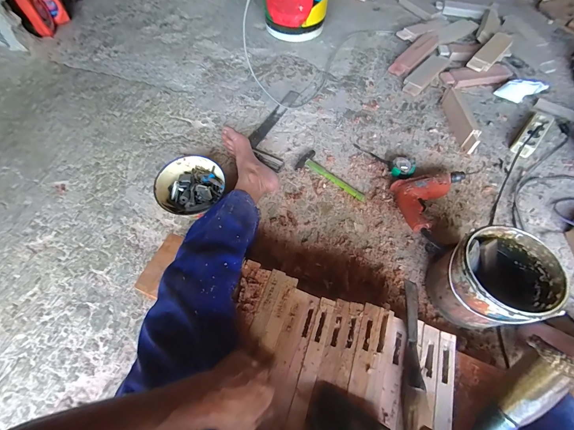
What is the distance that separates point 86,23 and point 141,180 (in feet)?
3.370

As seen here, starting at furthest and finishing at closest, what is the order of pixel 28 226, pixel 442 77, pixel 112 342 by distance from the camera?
pixel 442 77 > pixel 28 226 > pixel 112 342

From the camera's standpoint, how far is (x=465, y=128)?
867 millimetres

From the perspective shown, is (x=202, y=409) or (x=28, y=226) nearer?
(x=202, y=409)

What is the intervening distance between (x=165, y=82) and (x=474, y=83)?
118.5 centimetres

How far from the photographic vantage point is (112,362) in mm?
601

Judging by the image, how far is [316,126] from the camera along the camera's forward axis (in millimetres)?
955

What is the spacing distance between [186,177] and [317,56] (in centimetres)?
80.6

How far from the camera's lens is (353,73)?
110.3 cm

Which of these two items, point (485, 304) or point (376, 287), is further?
point (376, 287)

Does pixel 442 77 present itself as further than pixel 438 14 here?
No

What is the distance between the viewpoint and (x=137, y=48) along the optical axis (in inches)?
46.92

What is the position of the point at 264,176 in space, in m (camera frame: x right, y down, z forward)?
(-0.062, -0.108, 0.773)

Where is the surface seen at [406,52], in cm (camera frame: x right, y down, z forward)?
(49.7, -67.1, 113.7)

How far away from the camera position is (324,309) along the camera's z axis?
53.7cm

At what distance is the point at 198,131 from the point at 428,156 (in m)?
0.768

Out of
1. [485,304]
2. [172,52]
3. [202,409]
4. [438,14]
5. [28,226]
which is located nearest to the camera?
[202,409]

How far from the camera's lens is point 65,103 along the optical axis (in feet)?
3.287

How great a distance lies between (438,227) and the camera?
760 mm

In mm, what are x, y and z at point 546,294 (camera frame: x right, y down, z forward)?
(510, 156, 540)

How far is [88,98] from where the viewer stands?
3.351 ft

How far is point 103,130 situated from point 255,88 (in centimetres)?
55.6

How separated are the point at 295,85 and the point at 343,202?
1.798 ft
